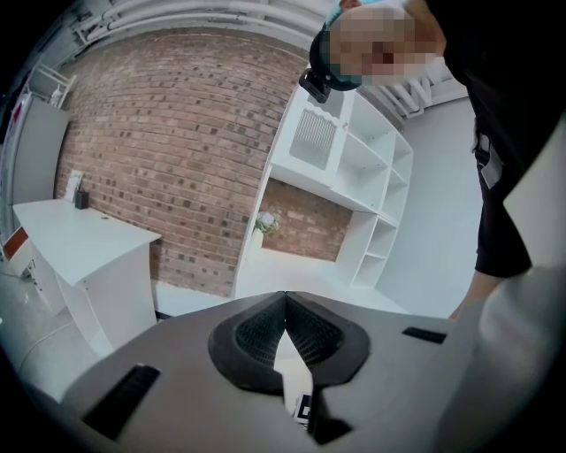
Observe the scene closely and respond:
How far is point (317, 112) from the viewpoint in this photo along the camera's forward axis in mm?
484

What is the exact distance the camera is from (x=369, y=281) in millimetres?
899

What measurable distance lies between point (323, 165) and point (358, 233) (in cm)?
53.7

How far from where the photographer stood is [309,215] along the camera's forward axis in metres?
0.918

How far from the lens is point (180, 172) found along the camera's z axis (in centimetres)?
64.1

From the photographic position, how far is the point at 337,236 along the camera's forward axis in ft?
3.369

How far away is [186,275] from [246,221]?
57.0 cm

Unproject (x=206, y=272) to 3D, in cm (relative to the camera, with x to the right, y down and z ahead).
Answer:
(-52.0, 31.3, 80.0)

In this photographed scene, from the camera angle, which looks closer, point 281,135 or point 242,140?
point 281,135

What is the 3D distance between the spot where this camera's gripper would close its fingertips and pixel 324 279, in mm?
807

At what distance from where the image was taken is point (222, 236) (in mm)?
788

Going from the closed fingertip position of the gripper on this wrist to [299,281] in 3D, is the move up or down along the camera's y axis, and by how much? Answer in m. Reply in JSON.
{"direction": "down", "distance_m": 0.254}

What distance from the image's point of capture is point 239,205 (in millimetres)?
781

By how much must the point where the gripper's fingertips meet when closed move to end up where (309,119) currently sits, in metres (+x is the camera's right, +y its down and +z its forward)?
(0.102, -0.514, 0.375)

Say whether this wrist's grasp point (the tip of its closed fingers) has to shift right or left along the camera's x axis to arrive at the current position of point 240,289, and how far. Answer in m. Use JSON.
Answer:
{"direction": "left", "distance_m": 0.177}

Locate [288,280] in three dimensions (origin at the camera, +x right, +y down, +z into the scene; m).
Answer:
(0.026, 0.288, 0.677)

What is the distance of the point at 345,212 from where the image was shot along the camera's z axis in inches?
39.46

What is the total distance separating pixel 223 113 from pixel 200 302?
1237 millimetres

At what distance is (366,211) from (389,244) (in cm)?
33.6

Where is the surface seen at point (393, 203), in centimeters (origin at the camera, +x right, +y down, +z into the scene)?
(83.9, -16.8, 85.1)

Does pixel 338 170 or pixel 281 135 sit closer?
pixel 281 135

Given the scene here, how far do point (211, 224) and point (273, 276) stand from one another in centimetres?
48.1

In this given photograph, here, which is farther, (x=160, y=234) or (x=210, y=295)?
(x=210, y=295)

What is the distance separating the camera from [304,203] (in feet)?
2.919

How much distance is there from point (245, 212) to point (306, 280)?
0.544m
